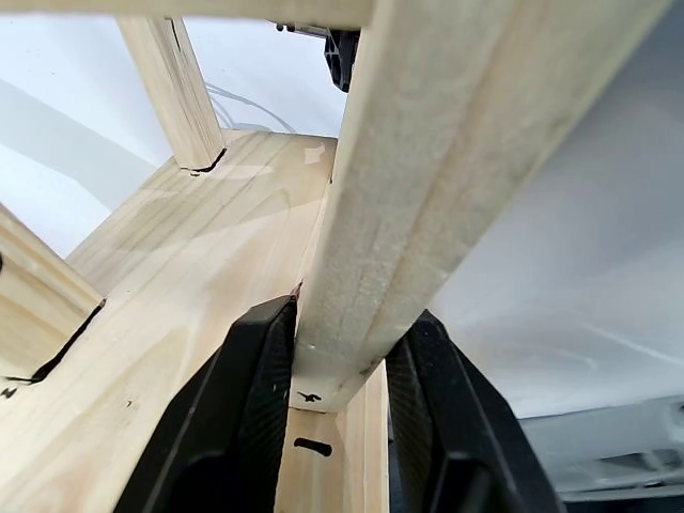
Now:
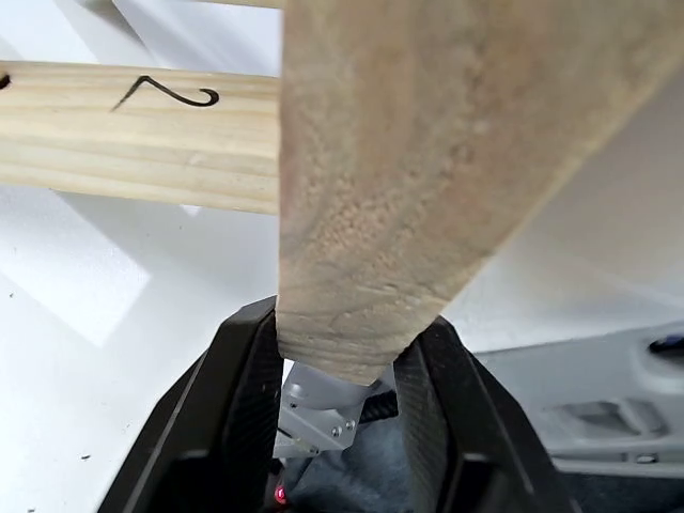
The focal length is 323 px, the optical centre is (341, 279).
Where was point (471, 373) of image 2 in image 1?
on the gripper
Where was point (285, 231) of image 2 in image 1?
moved
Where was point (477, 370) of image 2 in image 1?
on the gripper
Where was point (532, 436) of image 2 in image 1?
on the gripper
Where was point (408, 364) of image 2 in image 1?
on the gripper
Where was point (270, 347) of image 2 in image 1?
on the gripper
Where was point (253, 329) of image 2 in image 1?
on the gripper
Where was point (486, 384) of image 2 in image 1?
on the gripper
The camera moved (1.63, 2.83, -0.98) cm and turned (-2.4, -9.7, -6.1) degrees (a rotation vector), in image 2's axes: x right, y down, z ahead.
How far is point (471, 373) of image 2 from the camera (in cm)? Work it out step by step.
Same point in image 1: it moves with the camera, so can't triangulate
Estimated depth ~ 6.1 cm
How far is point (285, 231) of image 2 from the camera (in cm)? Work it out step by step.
Same point in image 1: it moved, so can't triangulate
Estimated depth ~ 5.8 cm
